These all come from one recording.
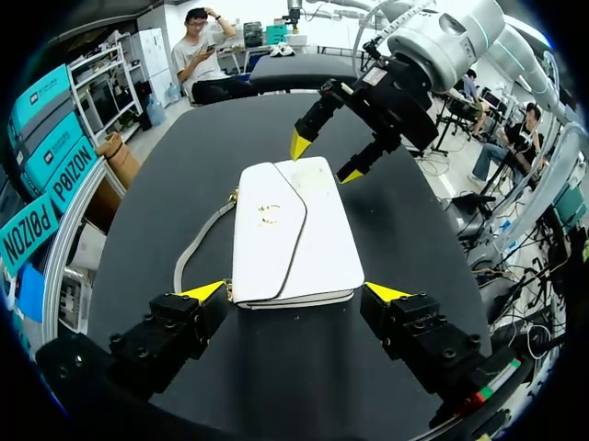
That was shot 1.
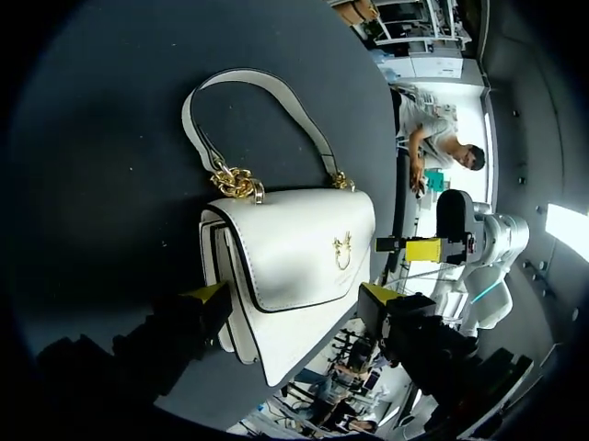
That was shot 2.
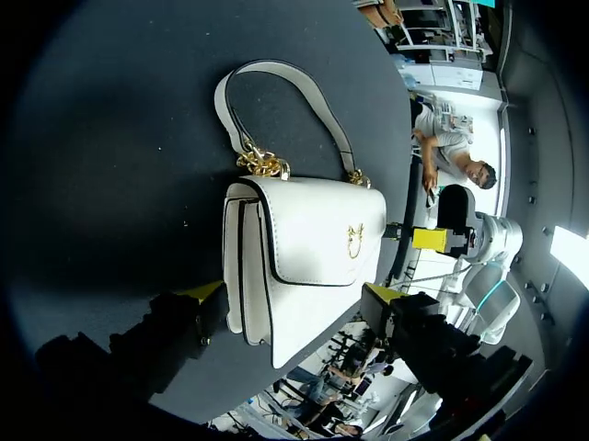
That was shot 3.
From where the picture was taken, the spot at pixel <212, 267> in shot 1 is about 24.7 centimeters away.
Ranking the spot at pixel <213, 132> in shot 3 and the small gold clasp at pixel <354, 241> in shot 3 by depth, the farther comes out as the small gold clasp at pixel <354, 241> in shot 3.
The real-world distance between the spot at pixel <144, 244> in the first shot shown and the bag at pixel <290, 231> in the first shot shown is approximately 26.6 centimeters.
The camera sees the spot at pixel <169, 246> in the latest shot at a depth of 10.5 centimeters.
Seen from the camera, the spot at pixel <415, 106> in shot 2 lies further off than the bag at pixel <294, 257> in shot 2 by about 104.3 centimeters.
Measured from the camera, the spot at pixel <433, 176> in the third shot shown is 100.8 centimeters away.
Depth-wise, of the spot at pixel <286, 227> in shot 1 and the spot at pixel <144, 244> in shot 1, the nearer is the spot at pixel <286, 227> in shot 1.
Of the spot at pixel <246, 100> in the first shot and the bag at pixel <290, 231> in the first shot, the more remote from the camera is the spot at pixel <246, 100> in the first shot.
